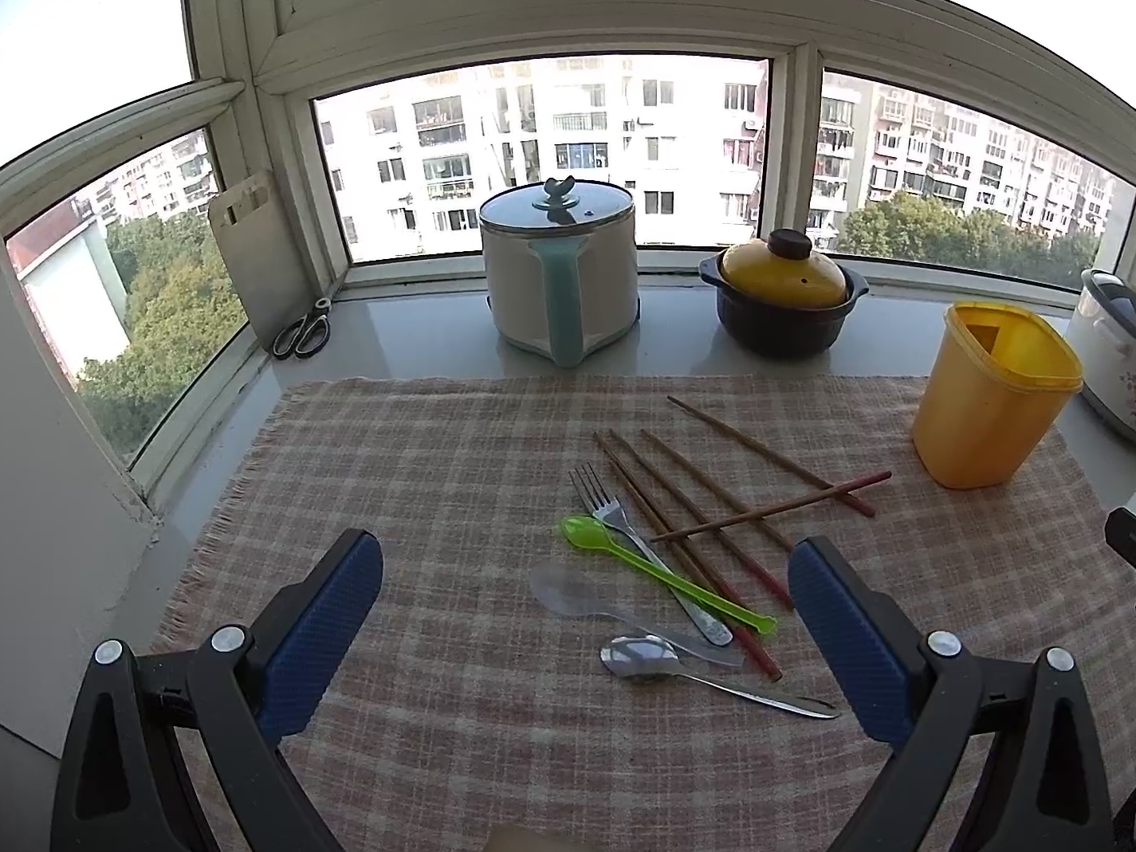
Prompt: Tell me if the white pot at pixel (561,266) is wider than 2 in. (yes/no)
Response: yes

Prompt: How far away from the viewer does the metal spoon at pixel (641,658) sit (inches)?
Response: 11.0 in

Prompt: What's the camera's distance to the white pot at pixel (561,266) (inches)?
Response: 16.6 in

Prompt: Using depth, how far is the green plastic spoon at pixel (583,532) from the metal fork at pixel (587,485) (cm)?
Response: 4.9 cm

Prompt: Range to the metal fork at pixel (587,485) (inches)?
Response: 15.4 in

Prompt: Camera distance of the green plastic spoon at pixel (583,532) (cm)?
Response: 35.3 cm

